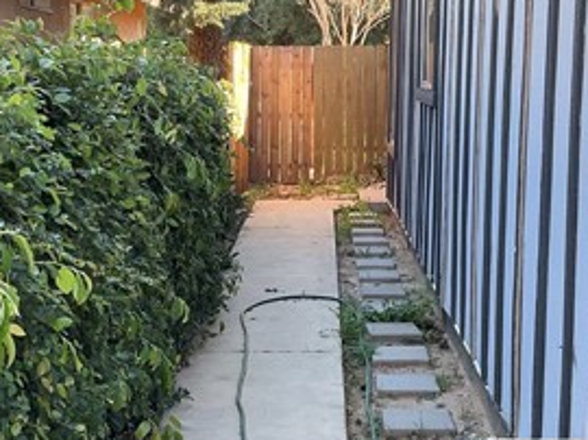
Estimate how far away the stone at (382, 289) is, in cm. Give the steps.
Edges: (358, 290), (405, 290)
True size ≈ 32.9 cm
Apparent size = 405 - 358 = 47 px
Focal length ≈ 1170 px
Distance from the camera = focal length * true size / apparent size = 1170 * 32.9 / 47 = 819.0 cm
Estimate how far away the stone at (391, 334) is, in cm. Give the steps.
Edges: (366, 332), (422, 332)
True size ≈ 33.0 cm
Apparent size = 422 - 366 = 56 px
Distance from the camera = focal length * true size / apparent size = 1170 * 33.0 / 56 = 689.5 cm
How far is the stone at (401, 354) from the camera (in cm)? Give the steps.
Edges: (372, 356), (429, 356)
True size ≈ 30.7 cm
Apparent size = 429 - 372 = 57 px
Distance from the camera = focal length * true size / apparent size = 1170 * 30.7 / 57 = 630.2 cm
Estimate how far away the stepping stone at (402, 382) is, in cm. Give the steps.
Edges: (373, 383), (438, 385)
True size ≈ 31.8 cm
Apparent size = sqrt((438 - 373)^2 + (385 - 383)^2) = 65 px
Distance from the camera = focal length * true size / apparent size = 1170 * 31.8 / 65 = 572.4 cm
